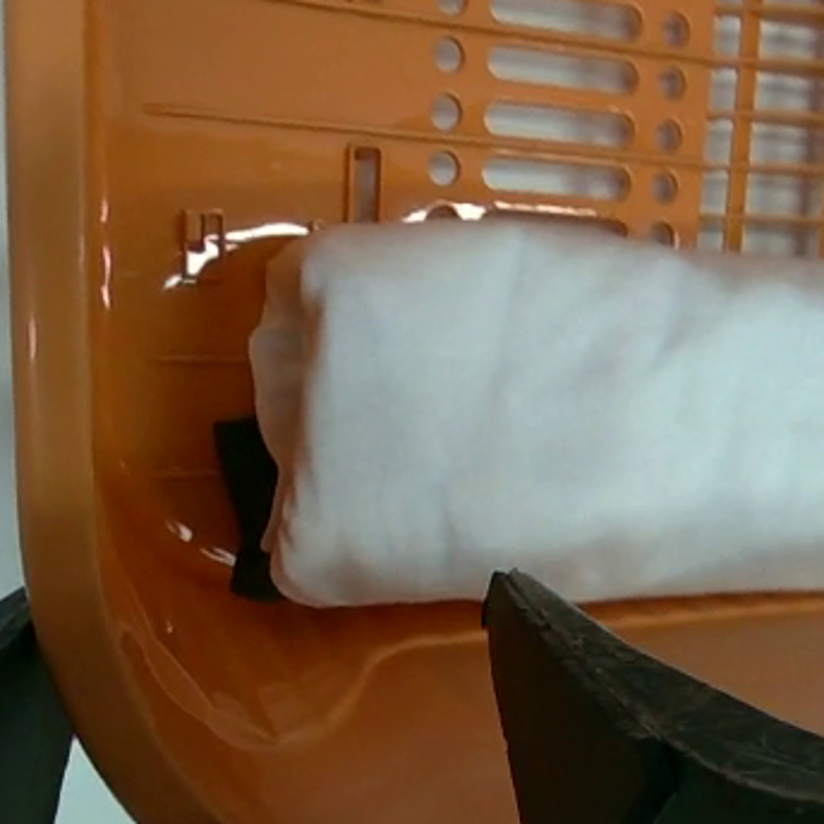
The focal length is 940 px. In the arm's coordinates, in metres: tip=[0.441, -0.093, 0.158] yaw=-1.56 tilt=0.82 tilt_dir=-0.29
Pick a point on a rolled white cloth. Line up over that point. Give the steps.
Rolled white cloth: pixel (655, 437)
Going straight down, the gripper lands at: (185, 505)
Gap right in the image: about 0.109 m
Gap up in the image: about 0.018 m
Image right, in the arm's axes = (cos(yaw), sin(yaw)) = (cos(-1.56), sin(-1.56)) = (0.011, -1.000)
Image up, in the arm's axes = (-sin(yaw), cos(yaw)) = (1.000, 0.011)
Move = gap right * image right + gap up * image up = 0.109 * (0.011, -1.000) + 0.018 * (1.000, 0.011) = (0.019, -0.109) m
Target = tip + move = (0.441, -0.093) + (0.019, -0.109) = (0.460, -0.202) m
Distance to move = sqrt(0.019^2 + (-0.109)^2) = 0.111 m
Lined up before the move (within 0.02 m)? 0.111 >= 0.02, so no
